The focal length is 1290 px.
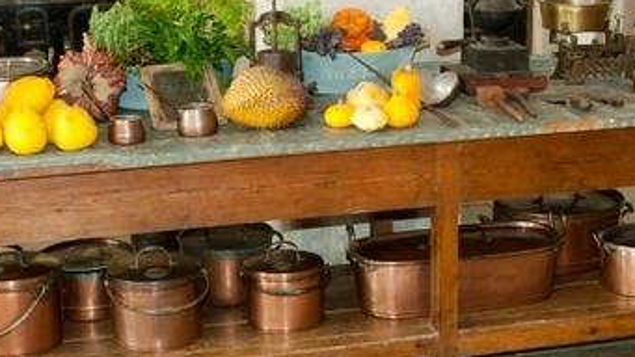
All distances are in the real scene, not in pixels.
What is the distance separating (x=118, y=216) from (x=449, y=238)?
1.09 meters

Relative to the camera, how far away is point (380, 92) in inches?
166

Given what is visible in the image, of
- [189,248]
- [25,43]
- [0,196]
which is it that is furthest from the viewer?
[25,43]

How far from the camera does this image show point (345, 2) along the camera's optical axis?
5.21m

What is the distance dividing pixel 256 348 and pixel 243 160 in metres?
0.64

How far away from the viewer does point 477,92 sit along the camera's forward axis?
4.52 metres

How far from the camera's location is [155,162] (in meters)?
3.92

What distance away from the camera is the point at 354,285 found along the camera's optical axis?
4.78 m

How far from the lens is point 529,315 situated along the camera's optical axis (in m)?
4.51

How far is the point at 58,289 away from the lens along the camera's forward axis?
4.27 m

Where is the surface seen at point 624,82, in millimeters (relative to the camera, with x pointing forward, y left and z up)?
(4876, -1166, 364)

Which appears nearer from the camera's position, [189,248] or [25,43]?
[189,248]

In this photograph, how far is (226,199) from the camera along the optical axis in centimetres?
408

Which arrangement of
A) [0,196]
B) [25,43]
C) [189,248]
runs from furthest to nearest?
[25,43], [189,248], [0,196]

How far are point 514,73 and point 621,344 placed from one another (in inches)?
44.5

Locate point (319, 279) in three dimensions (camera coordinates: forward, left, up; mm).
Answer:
(4354, -7, -341)

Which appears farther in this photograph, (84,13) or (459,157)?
(84,13)

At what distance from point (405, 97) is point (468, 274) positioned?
71 centimetres

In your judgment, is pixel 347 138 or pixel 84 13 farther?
pixel 84 13

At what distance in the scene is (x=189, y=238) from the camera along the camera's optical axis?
4705 mm

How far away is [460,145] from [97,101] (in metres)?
1.19

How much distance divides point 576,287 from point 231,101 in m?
1.53

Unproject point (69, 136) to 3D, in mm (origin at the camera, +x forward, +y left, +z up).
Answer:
(3929, 750, 127)
